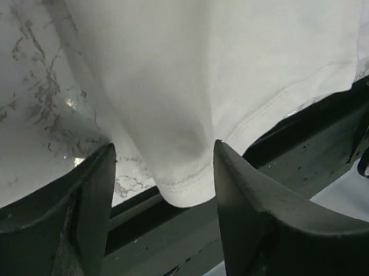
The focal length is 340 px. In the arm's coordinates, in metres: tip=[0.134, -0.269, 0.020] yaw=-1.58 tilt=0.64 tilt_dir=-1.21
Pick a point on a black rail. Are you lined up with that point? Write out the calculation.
Black rail: at (301, 134)
Going straight down, the gripper lands at: (160, 150)
Gap right in the image ≈ 0.147 m
Gap up in the image ≈ -0.080 m, ignoring height (the point only appears above the landing spot because of the viewpoint)
Image right, in the arm's axes = (cos(yaw), sin(yaw)) = (cos(-1.58), sin(-1.58)) = (-0.009, -1.000)
Image up, in the arm's axes = (-sin(yaw), cos(yaw)) = (1.000, -0.009)
Move = gap right × image right + gap up × image up = 0.147 × (-0.009, -1.000) + (-0.080) × (1.000, -0.009) = (-0.081, -0.146) m
Goal = tip + move = (0.134, -0.269) + (-0.081, -0.146) = (0.053, -0.415) m
Distance to move = √((-0.081)² + (-0.146)²) = 0.167 m
Lined up (within 0.02 m)? 0.167 ≥ 0.02, so no
